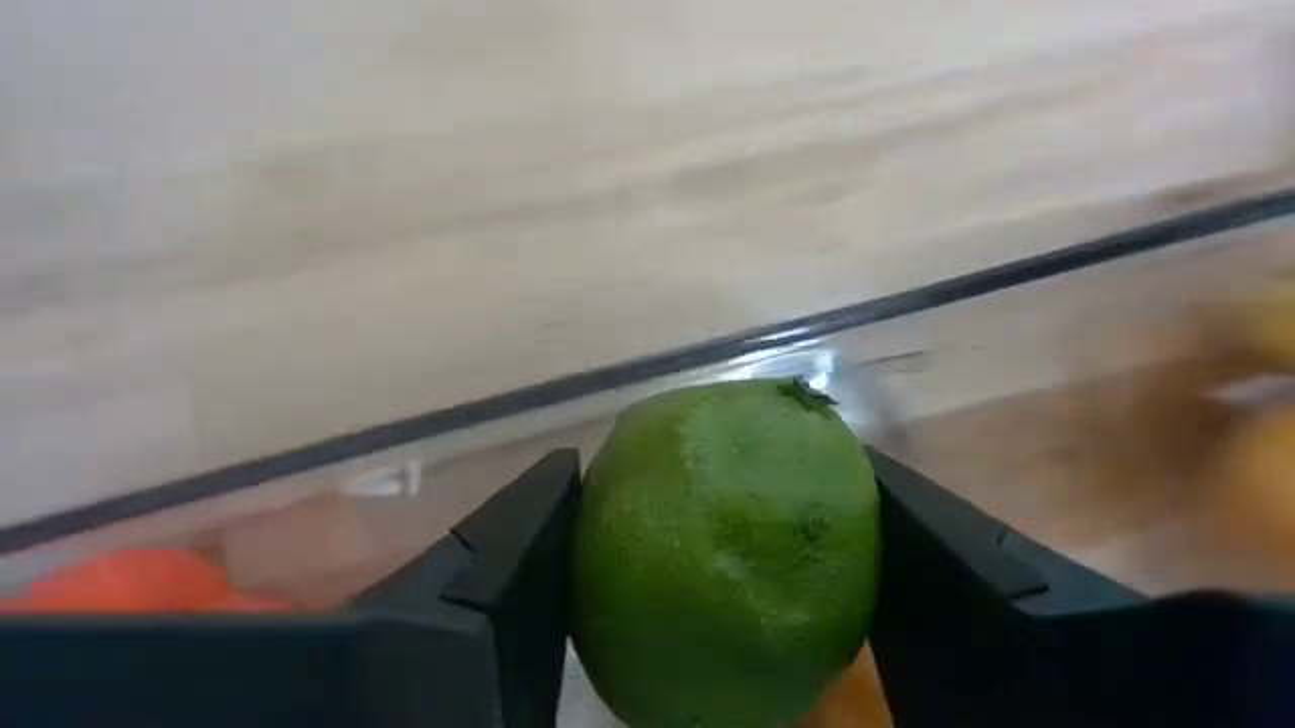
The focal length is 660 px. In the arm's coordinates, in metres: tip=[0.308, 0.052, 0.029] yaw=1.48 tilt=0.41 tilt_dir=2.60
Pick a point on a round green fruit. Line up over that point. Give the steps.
Round green fruit: pixel (723, 551)
Spot straight below the gripper: (712, 484)
Offset right in the picture: about -0.007 m
Offset up in the picture: about -0.004 m
Picture right, in the arm's axes = (cos(yaw), sin(yaw)) = (cos(1.48), sin(1.48)) = (0.091, 0.996)
Picture up, in the arm's axes = (-sin(yaw), cos(yaw)) = (-0.996, 0.091)
Move = offset right * picture right + offset up * picture up = -0.007 * (0.091, 0.996) + (-0.004) * (-0.996, 0.091) = (0.003, -0.007) m
Goal = tip + move = (0.308, 0.052) + (0.003, -0.007) = (0.311, 0.045) m
Length of the move = sqrt(0.003^2 + (-0.007)^2) = 0.008 m
Lined up to begin with (within 0.02 m)? 0.008 < 0.02, so yes
